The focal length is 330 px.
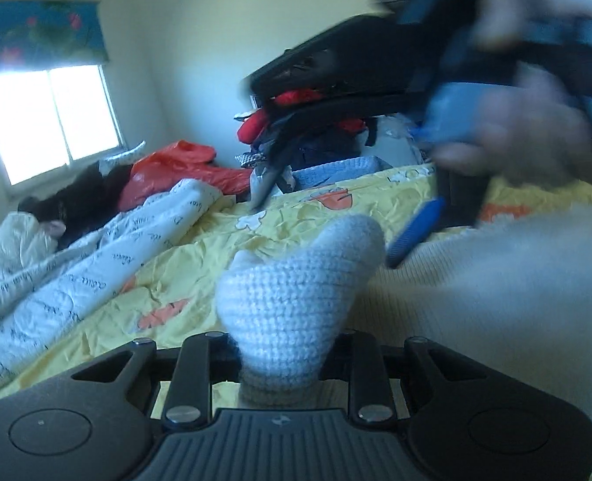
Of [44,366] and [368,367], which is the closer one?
[368,367]

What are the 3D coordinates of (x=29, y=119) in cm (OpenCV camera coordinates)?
(-171.4, -79.2, 150.7)

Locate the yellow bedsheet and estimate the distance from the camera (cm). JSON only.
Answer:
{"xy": [180, 281], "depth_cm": 43.7}

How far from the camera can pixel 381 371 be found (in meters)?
0.079

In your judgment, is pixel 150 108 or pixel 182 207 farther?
pixel 150 108

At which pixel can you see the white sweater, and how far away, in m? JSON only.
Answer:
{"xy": [298, 293], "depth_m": 0.102}

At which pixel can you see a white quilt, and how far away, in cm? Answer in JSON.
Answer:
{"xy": [66, 263], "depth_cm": 46.8}

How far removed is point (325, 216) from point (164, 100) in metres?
2.719

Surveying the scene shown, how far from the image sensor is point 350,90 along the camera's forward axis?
13.4 cm

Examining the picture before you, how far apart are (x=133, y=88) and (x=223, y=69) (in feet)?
2.645

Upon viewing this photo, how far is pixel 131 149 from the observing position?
230.3cm

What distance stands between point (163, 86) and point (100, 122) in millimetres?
744

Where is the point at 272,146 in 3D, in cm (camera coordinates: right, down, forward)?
(-1.1, -4.2, 14.5)

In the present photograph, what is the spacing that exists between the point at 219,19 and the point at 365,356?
2756 millimetres

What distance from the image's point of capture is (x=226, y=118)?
2490 millimetres

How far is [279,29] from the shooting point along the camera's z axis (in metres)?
2.034

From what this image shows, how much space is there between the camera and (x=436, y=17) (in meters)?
0.111

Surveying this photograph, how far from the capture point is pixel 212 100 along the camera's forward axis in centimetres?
246.2

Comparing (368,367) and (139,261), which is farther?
(139,261)

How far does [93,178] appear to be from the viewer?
91.8cm
